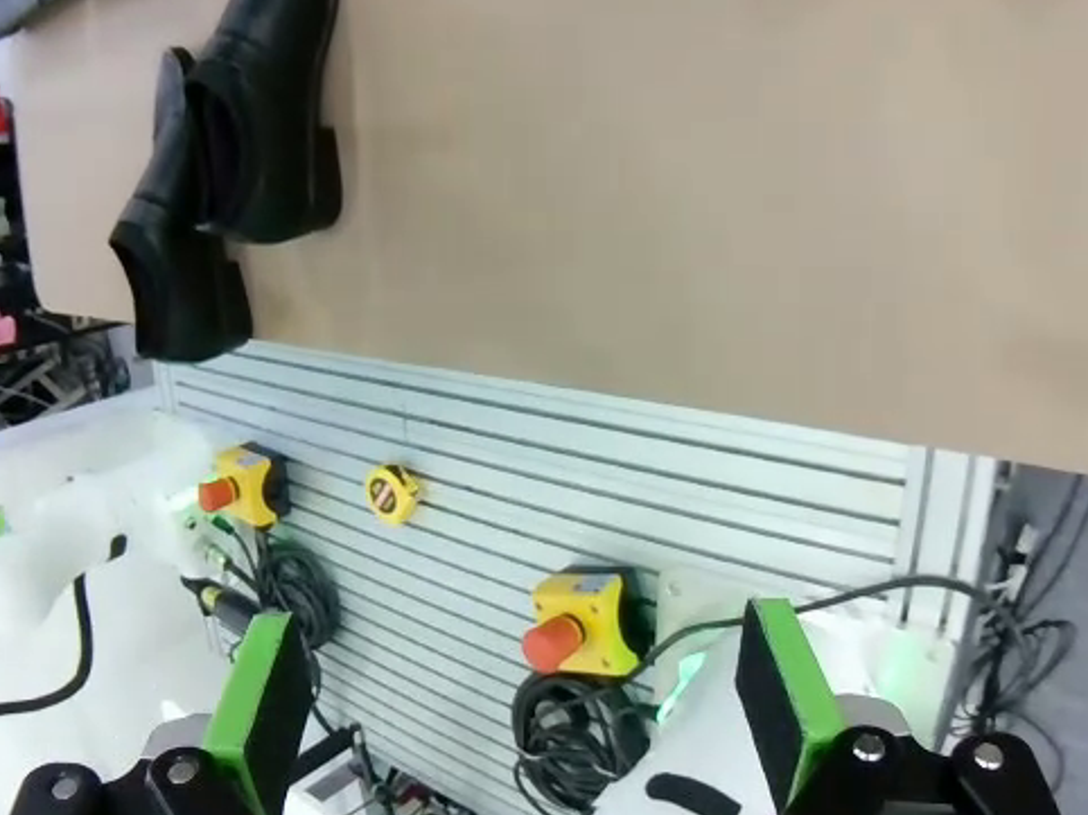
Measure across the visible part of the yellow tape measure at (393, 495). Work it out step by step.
Real span ≈ 6.2 cm
Opposite edges: (371, 472), (412, 514)
Span in pixels = √((412 - 371)² + (514 - 472)²) = 59 px
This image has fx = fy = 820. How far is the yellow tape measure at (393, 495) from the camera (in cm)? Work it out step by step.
Distance from the camera = focal length · real span / span in pixels = 820 · 6.2 / 59 = 86.2 cm
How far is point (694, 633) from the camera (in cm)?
62.9
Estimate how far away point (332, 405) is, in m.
0.876
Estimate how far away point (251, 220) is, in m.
0.523
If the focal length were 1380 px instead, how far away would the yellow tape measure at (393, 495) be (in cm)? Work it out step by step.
Distance from the camera = focal length · real span / span in pixels = 1380 · 6.2 / 59 = 145.0 cm
